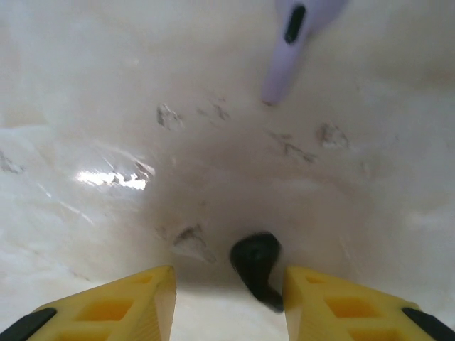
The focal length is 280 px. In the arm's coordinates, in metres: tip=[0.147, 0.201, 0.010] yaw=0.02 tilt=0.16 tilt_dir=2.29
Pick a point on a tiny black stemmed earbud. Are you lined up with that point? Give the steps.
Tiny black stemmed earbud: at (256, 266)
Going straight down, the gripper lands at: (230, 271)
Offset right in the image ≈ 0.008 m
Offset up in the image ≈ 0.005 m
Image right, in the arm's axes = (cos(yaw), sin(yaw)) = (cos(0.02), sin(0.02)) = (1.000, 0.020)
Image up, in the arm's axes = (-sin(yaw), cos(yaw)) = (-0.020, 1.000)
Move = offset right * image right + offset up * image up = 0.008 * (1.000, 0.020) + 0.005 * (-0.020, 1.000) = (0.008, 0.005) m
Goal = tip + move = (0.147, 0.201) + (0.008, 0.005) = (0.155, 0.206) m
Distance to move = sqrt(0.008^2 + 0.005^2) = 0.009 m
Lined up (within 0.02 m)? 0.009 < 0.02, so yes
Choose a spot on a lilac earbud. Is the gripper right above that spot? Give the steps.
Lilac earbud: at (284, 64)
Going straight down, the gripper lands at: (230, 271)
Offset right in the image ≈ 0.013 m
Offset up in the image ≈ 0.067 m
Image right, in the arm's axes = (cos(yaw), sin(yaw)) = (cos(0.02), sin(0.02)) = (1.000, 0.020)
Image up, in the arm's axes = (-sin(yaw), cos(yaw)) = (-0.020, 1.000)
Move = offset right * image right + offset up * image up = 0.013 * (1.000, 0.020) + 0.067 * (-0.020, 1.000) = (0.012, 0.067) m
Goal = tip + move = (0.147, 0.201) + (0.012, 0.067) = (0.159, 0.268) m
Distance to move = sqrt(0.012^2 + 0.067^2) = 0.068 m
Lined up (within 0.02 m)? 0.068 >= 0.02, so no
